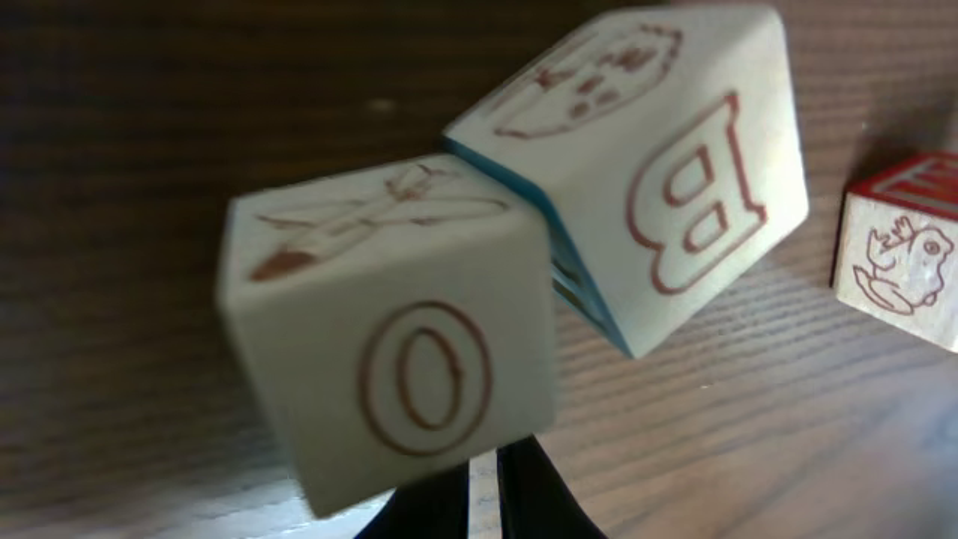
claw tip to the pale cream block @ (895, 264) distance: 10.1 cm.
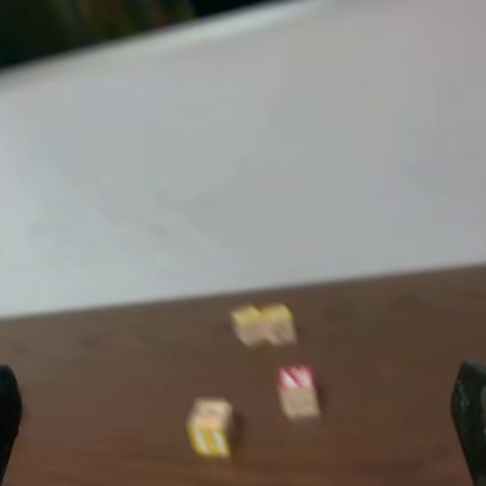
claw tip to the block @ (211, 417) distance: 29.7 cm.
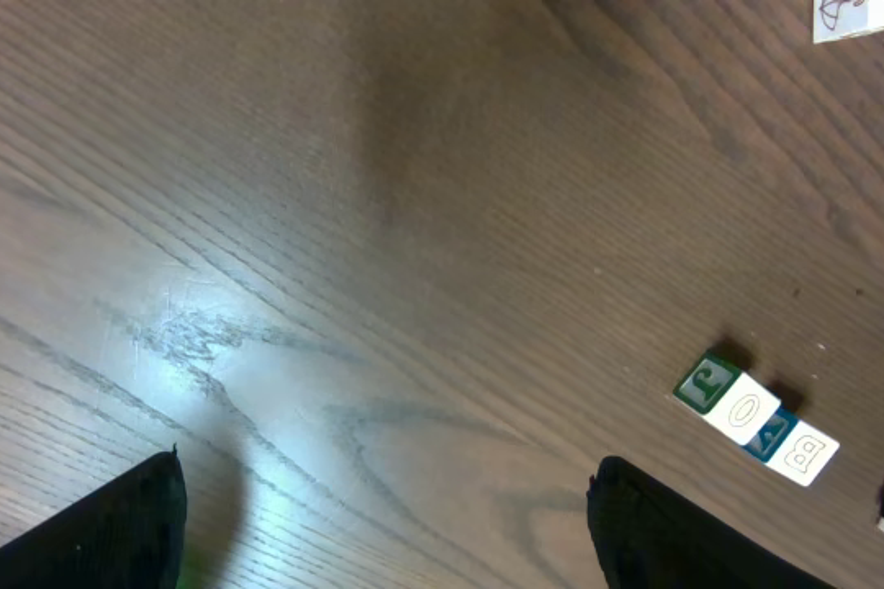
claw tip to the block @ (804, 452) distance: 28.8 cm.
